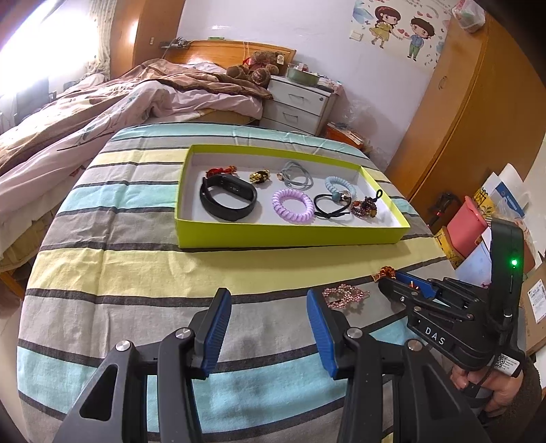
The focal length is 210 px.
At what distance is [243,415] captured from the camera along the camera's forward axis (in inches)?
3.50

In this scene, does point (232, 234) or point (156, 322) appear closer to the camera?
point (156, 322)

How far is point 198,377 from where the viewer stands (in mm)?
58

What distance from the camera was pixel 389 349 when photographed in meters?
0.06

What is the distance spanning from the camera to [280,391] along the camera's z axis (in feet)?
0.35

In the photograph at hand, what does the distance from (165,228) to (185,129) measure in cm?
25.7

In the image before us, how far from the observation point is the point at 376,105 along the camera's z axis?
1.32 metres

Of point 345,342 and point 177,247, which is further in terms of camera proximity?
point 177,247

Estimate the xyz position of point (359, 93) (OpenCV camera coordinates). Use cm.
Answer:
(67.2, -101.8, 131.5)

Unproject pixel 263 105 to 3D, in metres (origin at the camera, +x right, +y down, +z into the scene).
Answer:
(-0.060, -0.772, 1.242)

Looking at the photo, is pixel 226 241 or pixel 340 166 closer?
pixel 226 241

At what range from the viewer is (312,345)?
0.14m

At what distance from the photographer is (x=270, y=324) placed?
0.476ft

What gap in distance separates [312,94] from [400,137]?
2.750ft

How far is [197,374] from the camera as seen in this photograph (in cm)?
5.8

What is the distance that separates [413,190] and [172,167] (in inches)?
40.80

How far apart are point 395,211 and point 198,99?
93.1 cm

